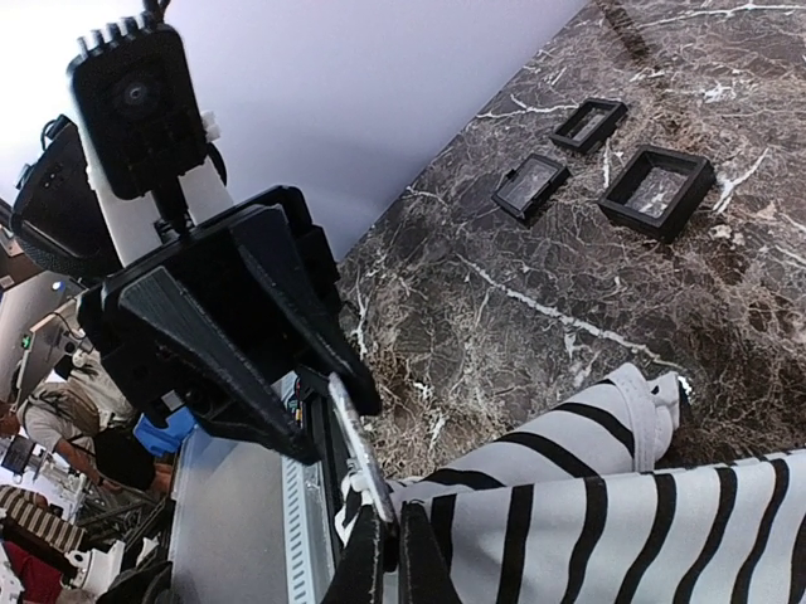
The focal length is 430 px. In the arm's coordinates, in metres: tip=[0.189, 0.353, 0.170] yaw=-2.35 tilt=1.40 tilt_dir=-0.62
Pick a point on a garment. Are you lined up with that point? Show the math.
Garment: at (611, 525)
Where the gripper would land if lowered vertically: (608, 584)
Gap right in the picture ≈ 0.031 m
Gap up in the picture ≈ 0.004 m
Picture right, in the arm's axes = (cos(yaw), sin(yaw)) = (cos(-2.35), sin(-2.35)) = (-0.703, -0.711)
Picture up, in the arm's axes = (-sin(yaw), cos(yaw)) = (0.711, -0.703)
Move = gap right × picture right + gap up × picture up = 0.031 × (-0.703, -0.711) + 0.004 × (0.711, -0.703) = (-0.019, -0.025) m
Target = tip + move = (0.189, 0.353) + (-0.019, -0.025) = (0.170, 0.328) m
Distance to move = √((-0.019)² + (-0.025)²) = 0.031 m
Lined up (within 0.02 m)? 0.031 ≥ 0.02, so no
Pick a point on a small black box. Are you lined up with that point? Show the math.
Small black box: at (652, 198)
Where the gripper would land if lowered vertically: (608, 584)
Gap right in the picture ≈ 0.134 m
Gap up in the picture ≈ 0.228 m
Picture right, in the arm's axes = (cos(yaw), sin(yaw)) = (cos(-2.35), sin(-2.35)) = (-0.703, -0.711)
Picture up, in the arm's axes = (-sin(yaw), cos(yaw)) = (0.711, -0.703)
Move = gap right × picture right + gap up × picture up = 0.134 × (-0.703, -0.711) + 0.228 × (0.711, -0.703) = (0.068, -0.256) m
Target = tip + move = (0.189, 0.353) + (0.068, -0.256) = (0.257, 0.097) m
Distance to move = √(0.068² + (-0.256)²) = 0.265 m
Lined up (within 0.02 m)? 0.265 ≥ 0.02, so no
